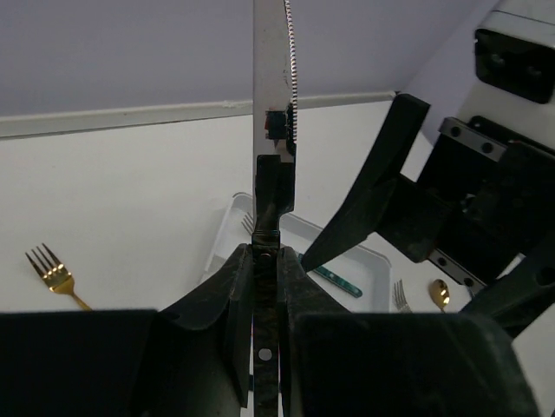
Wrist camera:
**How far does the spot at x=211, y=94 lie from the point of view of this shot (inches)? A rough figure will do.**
approx. 23 inches

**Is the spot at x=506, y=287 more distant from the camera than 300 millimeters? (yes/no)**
no

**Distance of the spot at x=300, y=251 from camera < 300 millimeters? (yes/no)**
no

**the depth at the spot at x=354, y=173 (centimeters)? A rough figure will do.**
approx. 67 centimeters

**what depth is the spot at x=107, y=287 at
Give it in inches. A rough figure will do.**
approx. 15 inches

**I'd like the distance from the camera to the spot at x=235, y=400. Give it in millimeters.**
approx. 74 millimeters

